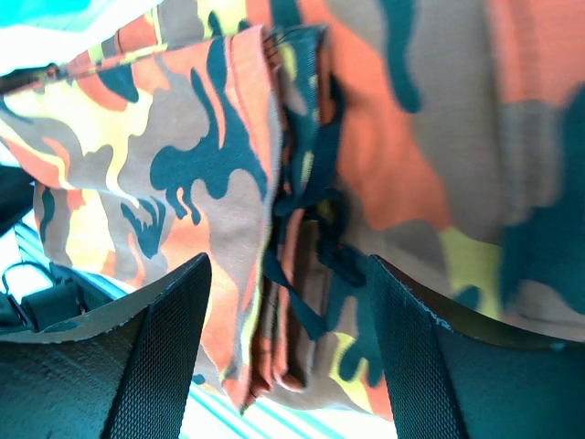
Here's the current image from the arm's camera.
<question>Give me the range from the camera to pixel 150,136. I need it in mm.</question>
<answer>I'd say 219 mm.</answer>
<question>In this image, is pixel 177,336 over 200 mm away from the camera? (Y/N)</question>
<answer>N.</answer>
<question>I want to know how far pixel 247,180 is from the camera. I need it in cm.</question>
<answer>About 17.0 cm.</answer>
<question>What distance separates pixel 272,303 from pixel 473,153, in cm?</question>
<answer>About 11.7 cm.</answer>
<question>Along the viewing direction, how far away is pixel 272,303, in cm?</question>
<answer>Maybe 18.4 cm.</answer>
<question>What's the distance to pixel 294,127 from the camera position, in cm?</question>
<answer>15.0 cm.</answer>
